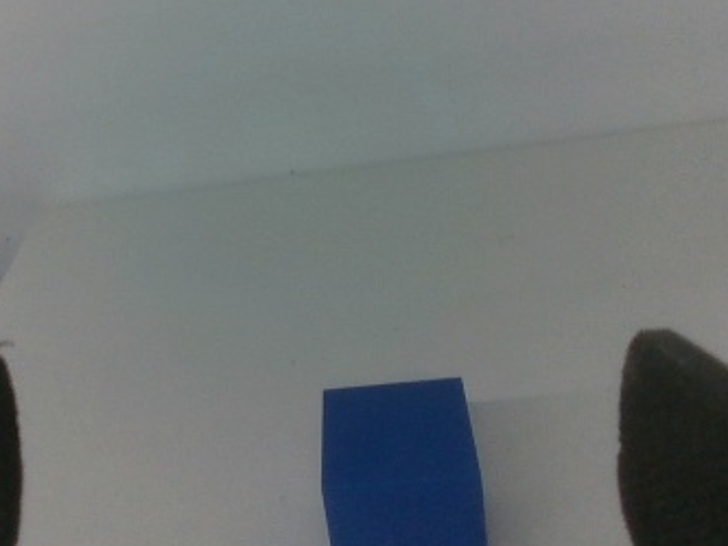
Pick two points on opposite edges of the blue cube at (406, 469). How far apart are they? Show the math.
True span ≈ 4.9 cm
Endpoints: (323, 475), (477, 464)
Span in pixels = √((477 − 323)² + (475 − 464)²) = 154 px
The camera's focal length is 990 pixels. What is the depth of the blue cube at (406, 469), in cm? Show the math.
Distance from the camera = focal length × true span ÷ span in pixels = 990 × 4.9 ÷ 154 = 31.5 cm
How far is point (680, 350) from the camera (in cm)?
10.8
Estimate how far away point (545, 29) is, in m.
0.602
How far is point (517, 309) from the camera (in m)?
0.470
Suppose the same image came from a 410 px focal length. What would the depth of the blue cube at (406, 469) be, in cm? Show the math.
Distance from the camera = focal length × true span ÷ span in pixels = 410 × 4.9 ÷ 154 = 13.0 cm
